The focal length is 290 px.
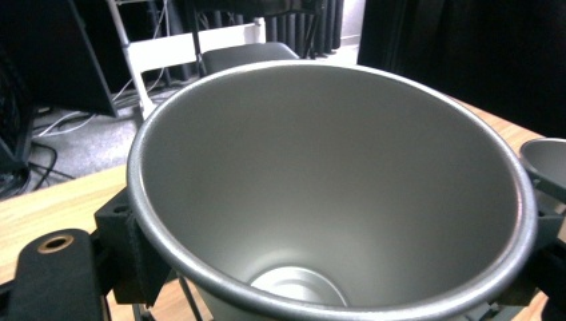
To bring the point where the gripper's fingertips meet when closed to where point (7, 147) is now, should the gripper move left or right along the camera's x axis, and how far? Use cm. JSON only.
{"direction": "left", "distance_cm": 112.7}

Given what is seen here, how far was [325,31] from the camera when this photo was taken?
81.65 inches

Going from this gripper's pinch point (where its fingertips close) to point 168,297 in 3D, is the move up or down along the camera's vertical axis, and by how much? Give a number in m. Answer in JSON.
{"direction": "down", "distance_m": 0.099}

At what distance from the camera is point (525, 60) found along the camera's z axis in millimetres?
1012

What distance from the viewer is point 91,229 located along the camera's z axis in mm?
280

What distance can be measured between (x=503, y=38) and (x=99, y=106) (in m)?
1.778

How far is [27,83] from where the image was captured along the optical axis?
1521mm

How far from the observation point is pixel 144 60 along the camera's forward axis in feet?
5.025

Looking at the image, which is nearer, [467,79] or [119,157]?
[467,79]

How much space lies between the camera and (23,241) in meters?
0.270

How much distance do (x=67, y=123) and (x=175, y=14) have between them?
0.893 meters

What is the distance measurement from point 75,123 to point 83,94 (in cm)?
32.4

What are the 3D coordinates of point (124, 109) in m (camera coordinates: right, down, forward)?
(-0.976, -0.319, 1.776)

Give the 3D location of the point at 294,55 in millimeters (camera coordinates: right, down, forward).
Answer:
(43, -408, 1123)

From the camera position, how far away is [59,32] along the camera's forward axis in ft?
4.046

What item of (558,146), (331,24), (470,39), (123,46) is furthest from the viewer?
(331,24)

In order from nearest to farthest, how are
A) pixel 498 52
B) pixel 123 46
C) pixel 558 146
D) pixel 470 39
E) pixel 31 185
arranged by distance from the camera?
pixel 558 146
pixel 498 52
pixel 470 39
pixel 31 185
pixel 123 46

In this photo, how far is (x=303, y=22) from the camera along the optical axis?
1978mm

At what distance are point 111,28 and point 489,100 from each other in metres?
1.912

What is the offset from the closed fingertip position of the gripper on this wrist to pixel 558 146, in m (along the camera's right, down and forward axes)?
(0.221, -0.019, 0.127)

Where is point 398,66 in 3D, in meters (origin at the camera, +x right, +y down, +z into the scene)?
(0.531, -0.435, 1.329)

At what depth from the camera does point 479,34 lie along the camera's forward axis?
44.33 inches

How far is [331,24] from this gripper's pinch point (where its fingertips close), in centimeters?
221.8

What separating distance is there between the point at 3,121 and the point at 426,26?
1.883 meters

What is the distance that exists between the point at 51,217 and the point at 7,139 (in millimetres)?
1349

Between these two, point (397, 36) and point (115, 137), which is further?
point (115, 137)

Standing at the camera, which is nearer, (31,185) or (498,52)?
(498,52)
